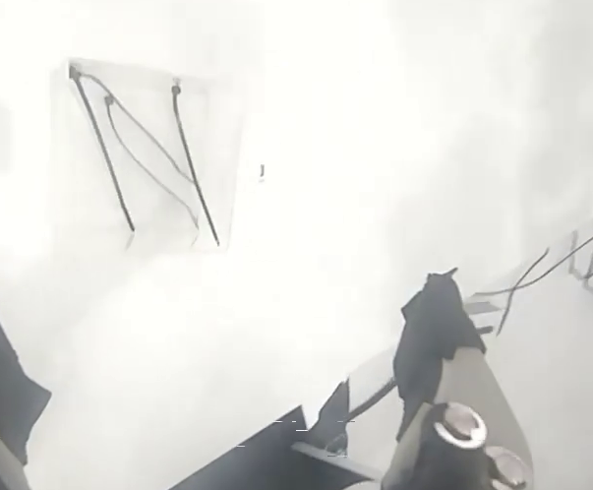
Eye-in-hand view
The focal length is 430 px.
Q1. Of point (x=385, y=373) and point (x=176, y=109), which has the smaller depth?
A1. point (x=176, y=109)

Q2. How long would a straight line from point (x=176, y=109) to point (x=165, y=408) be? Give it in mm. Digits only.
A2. 210

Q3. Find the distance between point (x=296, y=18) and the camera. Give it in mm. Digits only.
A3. 286

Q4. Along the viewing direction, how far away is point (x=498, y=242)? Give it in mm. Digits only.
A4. 476

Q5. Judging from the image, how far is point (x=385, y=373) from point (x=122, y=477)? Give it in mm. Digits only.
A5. 1373

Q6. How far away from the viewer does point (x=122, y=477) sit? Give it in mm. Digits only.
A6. 300

